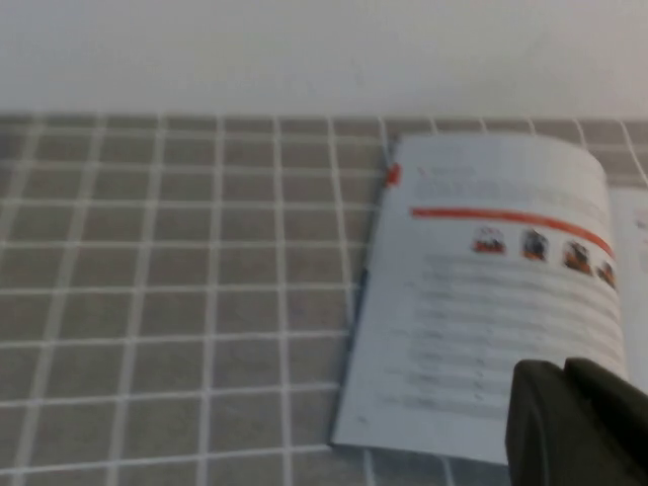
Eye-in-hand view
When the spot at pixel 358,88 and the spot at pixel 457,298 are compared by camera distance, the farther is the spot at pixel 358,88.
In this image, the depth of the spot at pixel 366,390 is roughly 414 mm.
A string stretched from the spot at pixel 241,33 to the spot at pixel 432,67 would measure 181 mm.
